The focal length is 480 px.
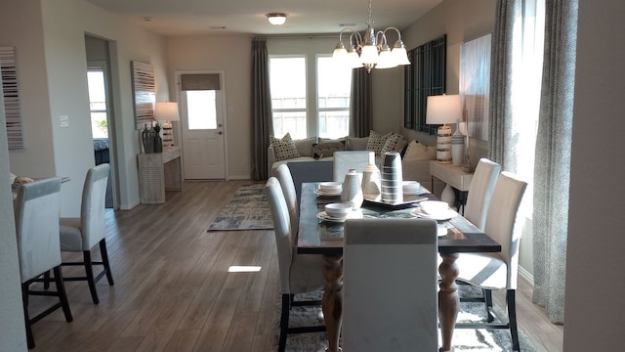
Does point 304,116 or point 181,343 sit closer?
point 181,343

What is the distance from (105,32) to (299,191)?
343 centimetres

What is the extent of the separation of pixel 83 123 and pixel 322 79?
466 centimetres

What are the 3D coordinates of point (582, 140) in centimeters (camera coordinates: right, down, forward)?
(55, -7, 98)

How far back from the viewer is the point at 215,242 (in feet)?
16.9

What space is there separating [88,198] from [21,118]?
6.48 ft

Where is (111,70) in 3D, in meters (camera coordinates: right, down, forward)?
(-2.73, -1.43, 6.59)

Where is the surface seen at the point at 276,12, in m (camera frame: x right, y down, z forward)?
(-0.48, -2.22, 6.56)

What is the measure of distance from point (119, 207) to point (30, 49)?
2734 millimetres

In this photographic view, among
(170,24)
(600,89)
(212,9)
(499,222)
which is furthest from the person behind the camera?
(170,24)

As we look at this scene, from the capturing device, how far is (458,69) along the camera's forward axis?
5457 millimetres

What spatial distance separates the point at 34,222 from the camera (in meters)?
3.02

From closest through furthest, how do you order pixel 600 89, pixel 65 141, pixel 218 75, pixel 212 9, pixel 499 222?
pixel 600 89 < pixel 499 222 < pixel 65 141 < pixel 212 9 < pixel 218 75

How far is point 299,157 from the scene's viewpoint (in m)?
8.34

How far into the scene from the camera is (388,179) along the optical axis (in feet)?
9.53

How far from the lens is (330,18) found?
23.4 feet

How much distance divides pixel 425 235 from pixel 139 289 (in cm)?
279

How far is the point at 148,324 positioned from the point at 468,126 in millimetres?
3582

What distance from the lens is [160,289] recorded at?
3879mm

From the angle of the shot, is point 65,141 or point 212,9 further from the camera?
point 212,9

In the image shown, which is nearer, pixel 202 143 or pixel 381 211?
pixel 381 211

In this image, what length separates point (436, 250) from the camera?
75.5 inches

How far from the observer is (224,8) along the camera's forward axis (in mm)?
6254
